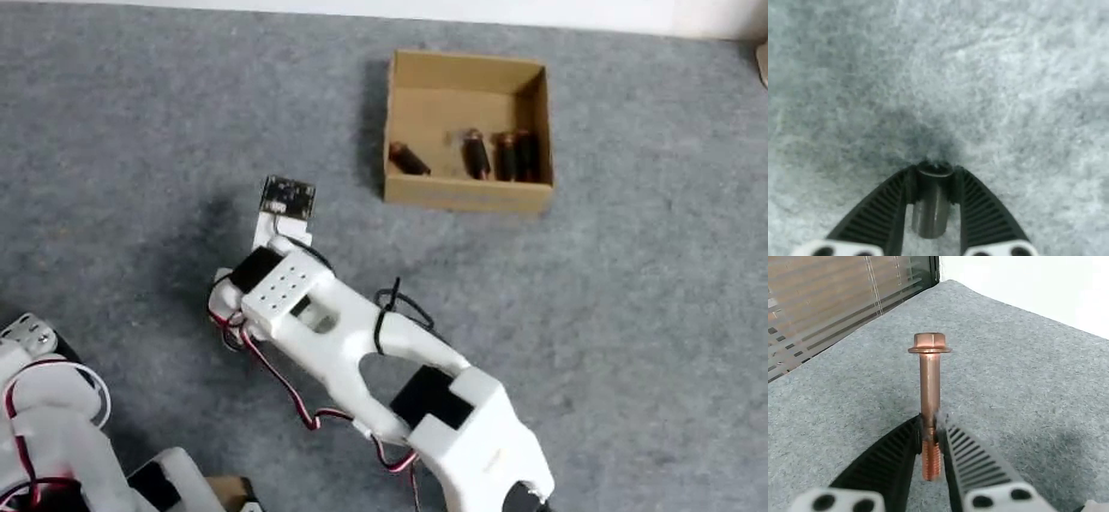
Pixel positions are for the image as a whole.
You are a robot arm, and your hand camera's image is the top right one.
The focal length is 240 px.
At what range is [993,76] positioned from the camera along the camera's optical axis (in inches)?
4.52

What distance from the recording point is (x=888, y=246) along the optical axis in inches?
3.00

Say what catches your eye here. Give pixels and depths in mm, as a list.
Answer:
- dark metal sleeve (930, 210): 120 mm

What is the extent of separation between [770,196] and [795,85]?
9.3cm

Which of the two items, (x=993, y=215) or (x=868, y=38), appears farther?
(x=868, y=38)

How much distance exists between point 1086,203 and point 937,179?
0.076m

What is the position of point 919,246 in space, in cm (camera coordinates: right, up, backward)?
(-1.6, -7.5, -15.3)

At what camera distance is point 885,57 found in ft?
0.406

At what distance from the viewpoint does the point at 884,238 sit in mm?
79

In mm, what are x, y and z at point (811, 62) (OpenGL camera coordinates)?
(-74, 36, -134)

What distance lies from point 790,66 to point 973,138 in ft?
0.370

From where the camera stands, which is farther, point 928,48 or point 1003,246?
point 928,48

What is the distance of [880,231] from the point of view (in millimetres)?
81

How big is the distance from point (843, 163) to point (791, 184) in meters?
0.050

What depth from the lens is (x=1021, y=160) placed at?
123mm

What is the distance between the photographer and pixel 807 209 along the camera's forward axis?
0.559 ft

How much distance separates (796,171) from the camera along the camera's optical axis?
0.163 meters

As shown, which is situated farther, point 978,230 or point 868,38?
point 868,38
